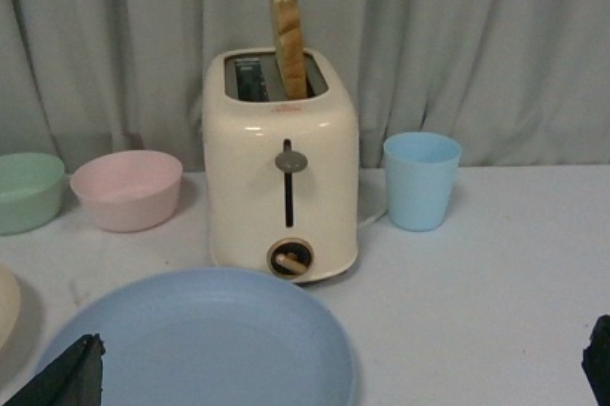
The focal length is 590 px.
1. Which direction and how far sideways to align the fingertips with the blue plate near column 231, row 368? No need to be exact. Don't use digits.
Left by four centimetres.
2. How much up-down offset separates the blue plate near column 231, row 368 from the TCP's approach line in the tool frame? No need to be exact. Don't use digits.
Down by twenty-six centimetres.
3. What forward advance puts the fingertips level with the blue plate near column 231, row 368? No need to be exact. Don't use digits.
Twenty-five centimetres.
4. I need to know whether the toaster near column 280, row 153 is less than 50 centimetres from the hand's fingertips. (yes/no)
Yes.
